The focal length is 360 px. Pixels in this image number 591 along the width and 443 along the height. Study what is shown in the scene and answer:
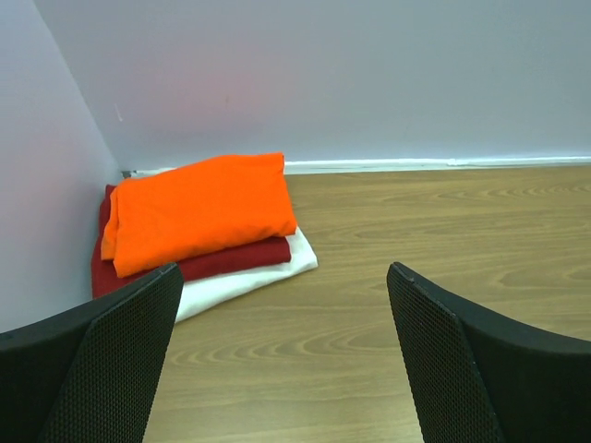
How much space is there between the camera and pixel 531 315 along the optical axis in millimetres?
491

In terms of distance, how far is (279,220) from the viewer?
0.47 metres

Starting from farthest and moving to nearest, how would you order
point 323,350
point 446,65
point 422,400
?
1. point 446,65
2. point 323,350
3. point 422,400

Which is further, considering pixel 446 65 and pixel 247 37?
pixel 446 65

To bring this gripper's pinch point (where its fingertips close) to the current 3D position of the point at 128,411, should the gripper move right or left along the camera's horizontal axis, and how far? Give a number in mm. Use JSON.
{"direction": "left", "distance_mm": 43}

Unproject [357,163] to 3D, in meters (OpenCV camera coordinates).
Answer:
(0.111, -0.115, 0.669)

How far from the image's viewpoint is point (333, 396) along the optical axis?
42.2 centimetres

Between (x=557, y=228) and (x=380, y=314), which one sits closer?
(x=380, y=314)

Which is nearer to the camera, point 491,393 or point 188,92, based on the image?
point 491,393

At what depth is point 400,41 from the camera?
1.666 feet

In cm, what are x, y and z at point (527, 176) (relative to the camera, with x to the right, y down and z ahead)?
(42.5, -9.1, 66.2)

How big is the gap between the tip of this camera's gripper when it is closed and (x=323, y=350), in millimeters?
338

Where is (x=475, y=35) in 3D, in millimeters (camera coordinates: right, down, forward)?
(251, -270, 506)

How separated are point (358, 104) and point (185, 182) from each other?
0.30 m

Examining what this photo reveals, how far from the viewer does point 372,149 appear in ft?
2.17

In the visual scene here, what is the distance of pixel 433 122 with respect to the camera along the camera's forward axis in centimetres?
62.3

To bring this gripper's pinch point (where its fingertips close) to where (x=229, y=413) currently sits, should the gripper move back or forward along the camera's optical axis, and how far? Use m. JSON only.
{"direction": "forward", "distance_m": 0.259}

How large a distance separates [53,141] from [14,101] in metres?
0.07

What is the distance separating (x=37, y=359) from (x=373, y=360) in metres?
0.43

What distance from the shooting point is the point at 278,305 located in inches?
19.30

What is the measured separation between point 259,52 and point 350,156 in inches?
9.95

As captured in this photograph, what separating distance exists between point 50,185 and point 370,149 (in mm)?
501

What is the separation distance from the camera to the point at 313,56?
0.52 m

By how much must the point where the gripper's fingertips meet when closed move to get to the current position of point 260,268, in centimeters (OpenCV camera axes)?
(-4.4, 3.8, 34.0)

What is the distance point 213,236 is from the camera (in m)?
0.45

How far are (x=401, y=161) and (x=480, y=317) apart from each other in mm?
624

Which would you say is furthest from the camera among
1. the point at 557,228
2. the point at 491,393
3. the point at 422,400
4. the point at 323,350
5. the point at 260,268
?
the point at 557,228
